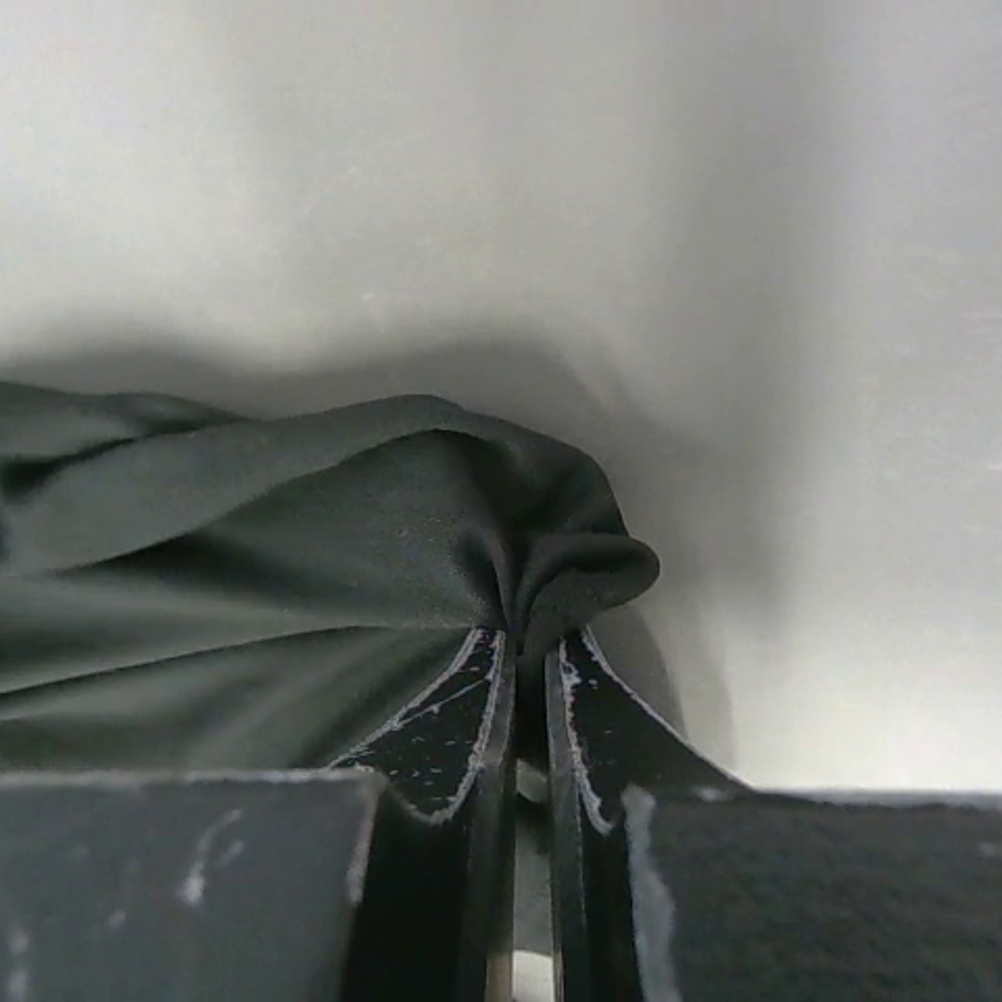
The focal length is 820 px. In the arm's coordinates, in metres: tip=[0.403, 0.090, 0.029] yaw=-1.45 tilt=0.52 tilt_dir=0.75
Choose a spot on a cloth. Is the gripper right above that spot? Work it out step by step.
Cloth: pixel (142, 583)
Where the gripper would land: (558, 583)
Error right in the picture ≈ -0.082 m
Error up in the picture ≈ -0.004 m
Picture right, in the arm's axes = (cos(yaw), sin(yaw)) = (cos(-1.45), sin(-1.45)) = (0.121, -0.993)
Picture up, in the arm's axes = (-sin(yaw), cos(yaw)) = (0.993, 0.121)
Move = error right × picture right + error up × picture up = -0.082 × (0.121, -0.993) + (-0.004) × (0.993, 0.121) = (-0.014, 0.081) m
Target = tip + move = (0.403, 0.090) + (-0.014, 0.081) = (0.389, 0.171) m
Distance to move = √((-0.014)² + 0.081²) = 0.082 m
Lined up (within 0.02 m)? 0.082 ≥ 0.02, so no
